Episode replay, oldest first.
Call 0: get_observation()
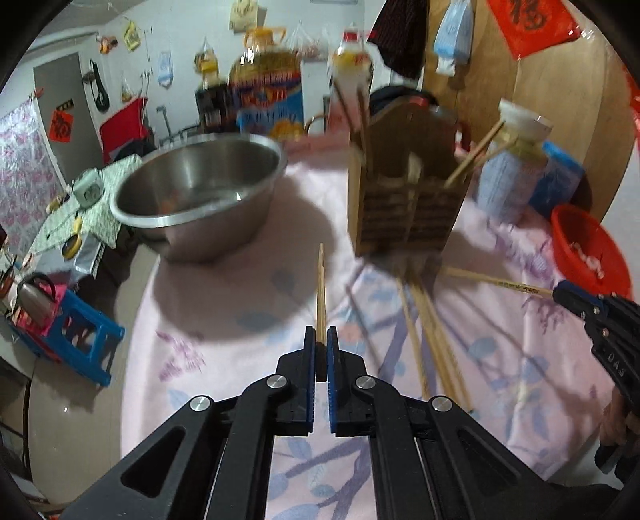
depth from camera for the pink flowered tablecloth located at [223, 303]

28.7 centimeters, roughly.

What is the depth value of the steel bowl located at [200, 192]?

Looks like 41.2 centimeters.

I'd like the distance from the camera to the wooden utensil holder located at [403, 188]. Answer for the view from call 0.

I'd say 25.4 centimeters.

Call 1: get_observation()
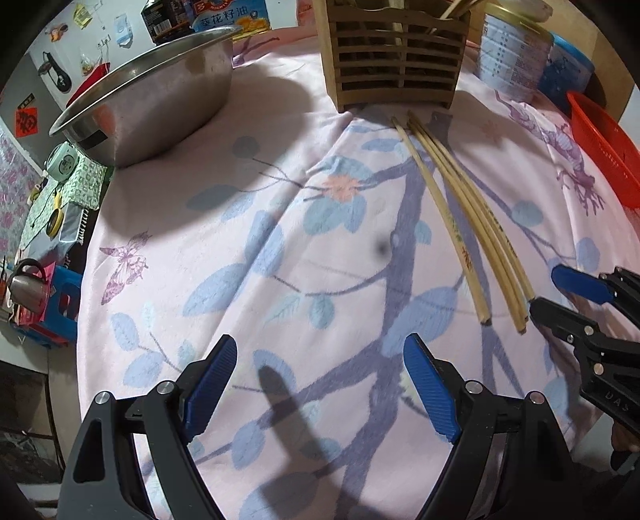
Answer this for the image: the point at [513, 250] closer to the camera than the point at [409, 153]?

Yep

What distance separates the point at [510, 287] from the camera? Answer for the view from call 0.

About 29.2 centimeters from the camera.

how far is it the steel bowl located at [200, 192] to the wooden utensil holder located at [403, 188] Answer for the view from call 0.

The distance is about 36.4 centimeters.

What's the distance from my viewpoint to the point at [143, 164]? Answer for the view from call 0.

Somewhere near 31.2 centimeters.

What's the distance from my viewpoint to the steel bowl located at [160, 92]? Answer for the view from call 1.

Depth: 14.0 centimeters.

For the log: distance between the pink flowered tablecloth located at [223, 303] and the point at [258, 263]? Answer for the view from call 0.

They're about 7.5 centimeters apart.

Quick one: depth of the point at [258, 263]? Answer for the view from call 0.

Depth: 32.9 centimeters.

